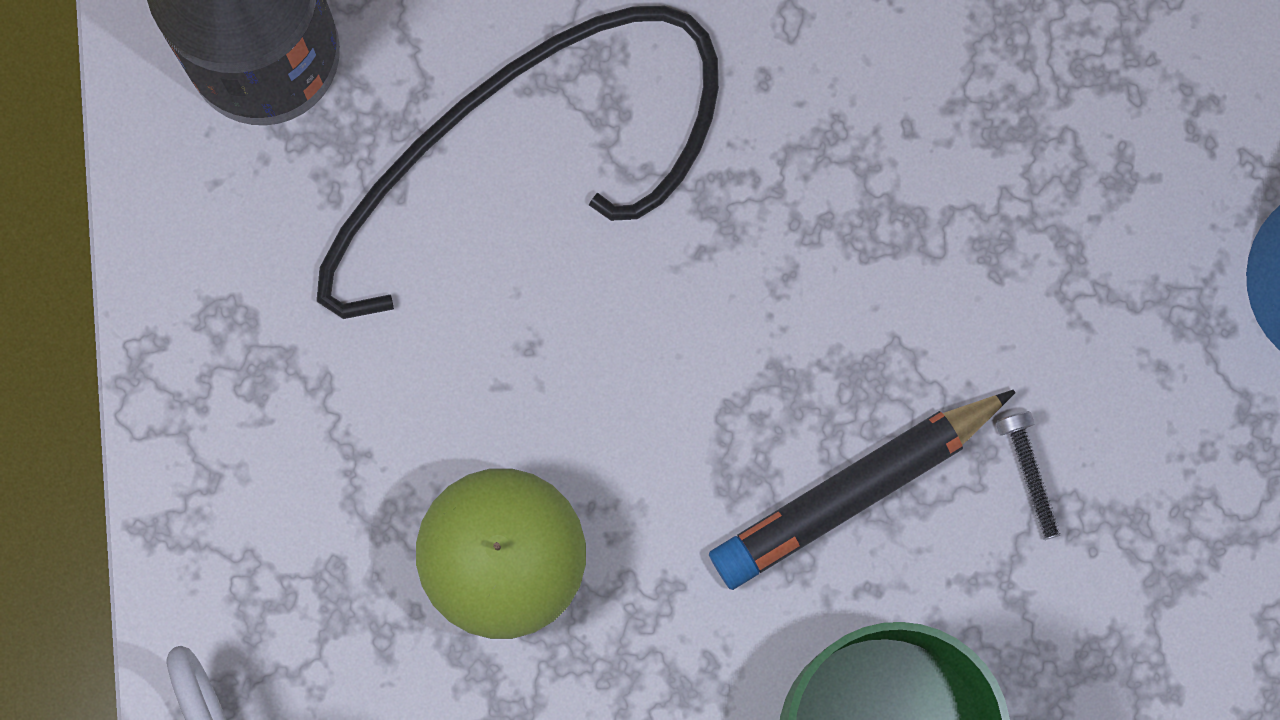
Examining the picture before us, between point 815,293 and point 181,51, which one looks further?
point 815,293

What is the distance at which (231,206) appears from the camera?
4.364ft

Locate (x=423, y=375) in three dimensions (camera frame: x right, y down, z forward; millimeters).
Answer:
(-90, 6, 1321)

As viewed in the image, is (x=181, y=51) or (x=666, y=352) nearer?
(x=181, y=51)

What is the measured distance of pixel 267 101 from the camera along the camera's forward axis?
1292mm

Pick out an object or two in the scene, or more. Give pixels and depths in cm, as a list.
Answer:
- bolt [1029,468]: 130.5 cm

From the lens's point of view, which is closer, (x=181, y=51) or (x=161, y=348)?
(x=181, y=51)

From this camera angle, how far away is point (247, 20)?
1207mm

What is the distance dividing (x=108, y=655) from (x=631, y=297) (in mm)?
861

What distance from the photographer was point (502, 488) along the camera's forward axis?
125.9 centimetres

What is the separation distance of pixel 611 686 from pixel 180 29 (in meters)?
0.320

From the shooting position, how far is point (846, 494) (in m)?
1.295

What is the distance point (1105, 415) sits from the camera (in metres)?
1.319

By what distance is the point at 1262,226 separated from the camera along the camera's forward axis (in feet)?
4.339

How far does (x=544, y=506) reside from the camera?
1.258m

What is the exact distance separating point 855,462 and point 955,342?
0.068 m

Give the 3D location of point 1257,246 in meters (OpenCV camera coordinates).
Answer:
(0.254, -0.047, 1.310)

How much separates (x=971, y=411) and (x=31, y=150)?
3.283 feet
